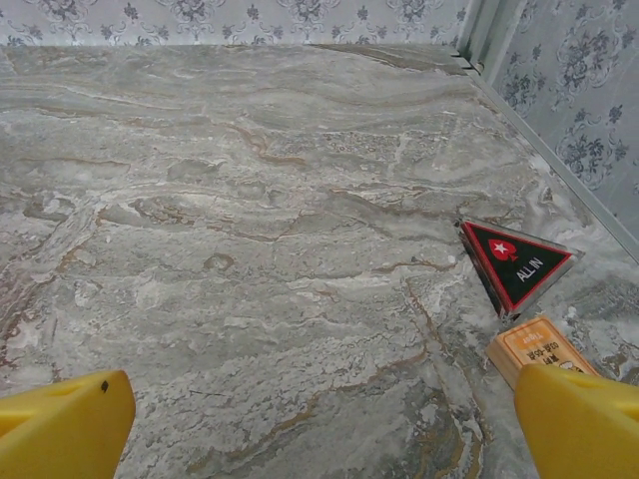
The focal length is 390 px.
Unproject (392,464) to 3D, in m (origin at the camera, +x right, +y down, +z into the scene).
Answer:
(0.027, 0.083, 0.144)

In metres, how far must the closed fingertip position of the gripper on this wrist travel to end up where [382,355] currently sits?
0.09

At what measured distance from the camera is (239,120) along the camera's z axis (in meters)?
0.29

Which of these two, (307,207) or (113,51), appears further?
(113,51)

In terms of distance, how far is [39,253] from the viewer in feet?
0.64

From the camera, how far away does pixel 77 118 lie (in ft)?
0.90

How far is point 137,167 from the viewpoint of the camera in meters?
0.24

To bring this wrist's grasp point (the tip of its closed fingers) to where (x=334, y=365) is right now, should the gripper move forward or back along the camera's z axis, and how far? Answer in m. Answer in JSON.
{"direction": "forward", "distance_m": 0.074}

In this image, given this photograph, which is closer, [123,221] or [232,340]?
[232,340]

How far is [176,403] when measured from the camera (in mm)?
153

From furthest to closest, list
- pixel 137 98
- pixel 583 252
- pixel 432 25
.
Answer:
pixel 432 25, pixel 137 98, pixel 583 252

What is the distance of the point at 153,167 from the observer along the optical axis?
245mm

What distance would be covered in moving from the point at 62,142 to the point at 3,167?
0.04 m

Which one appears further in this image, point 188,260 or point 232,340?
point 188,260

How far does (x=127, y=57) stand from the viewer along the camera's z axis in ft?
1.11

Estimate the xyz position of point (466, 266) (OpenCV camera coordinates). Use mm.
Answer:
(78, 15, 209)

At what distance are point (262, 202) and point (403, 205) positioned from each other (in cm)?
8.6

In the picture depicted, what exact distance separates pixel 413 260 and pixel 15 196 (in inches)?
8.94

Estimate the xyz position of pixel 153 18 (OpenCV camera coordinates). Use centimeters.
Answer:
(-16.3, -21.6, 37.6)

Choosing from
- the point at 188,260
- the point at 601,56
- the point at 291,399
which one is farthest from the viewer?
the point at 601,56

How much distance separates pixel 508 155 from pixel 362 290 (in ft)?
0.55

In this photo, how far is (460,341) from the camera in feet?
0.59

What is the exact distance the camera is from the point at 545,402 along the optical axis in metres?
0.08

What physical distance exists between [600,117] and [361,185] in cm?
23.2

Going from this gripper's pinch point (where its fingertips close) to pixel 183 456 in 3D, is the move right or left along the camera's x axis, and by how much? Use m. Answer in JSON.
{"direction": "left", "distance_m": 0.051}

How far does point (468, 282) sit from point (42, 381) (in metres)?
0.20

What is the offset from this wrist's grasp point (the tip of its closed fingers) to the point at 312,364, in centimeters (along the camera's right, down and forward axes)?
(-0.5, 1.8, 7.4)
